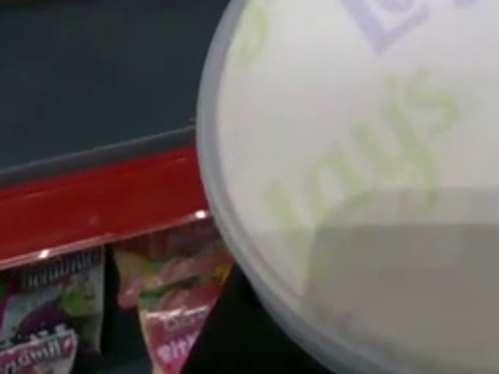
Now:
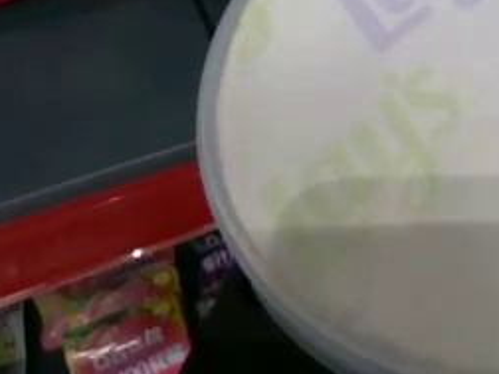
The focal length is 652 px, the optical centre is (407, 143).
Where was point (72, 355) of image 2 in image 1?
[145, 314]
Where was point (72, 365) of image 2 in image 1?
[144, 323]
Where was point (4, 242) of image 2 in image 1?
[107, 182]
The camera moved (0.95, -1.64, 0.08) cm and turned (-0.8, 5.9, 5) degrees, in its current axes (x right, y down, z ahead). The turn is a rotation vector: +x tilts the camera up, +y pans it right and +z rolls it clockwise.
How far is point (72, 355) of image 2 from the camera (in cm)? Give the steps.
Same point in image 1: (145, 314)
Lens distortion: small
Corrected for the turn = (145, 314) rotated by (0.8, -5.9, -5) degrees = (81, 338)
Parallax in y = 338 - 355 = -17 px
Pixels from centre = 338 - 143 = 195 px
Depth = (focal length · move down - pixels from centre · move ahead) / parallax = (652 · (-1.64) - 195 · 0.08) / (-17) = (-1069.28 - 15.6) / (-17) = -1084.88 / (-17) = 63.8 cm
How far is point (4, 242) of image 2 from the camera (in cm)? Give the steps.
Same point in image 1: (107, 182)
Lens distortion: small
Corrected for the turn = (107, 182) rotated by (0.8, -5.9, -5) degrees = (26, 205)
Parallax in y = 205 - 242 = -37 px
Pixels from centre = 205 - 143 = 62 px
Depth = (focal length · move down - pixels from centre · move ahead) / parallax = (652 · (-1.64) - 62 · 0.08) / (-37) = (-1069.28 - 4.96) / (-37) = -1074.24 / (-37) = 29.0 cm
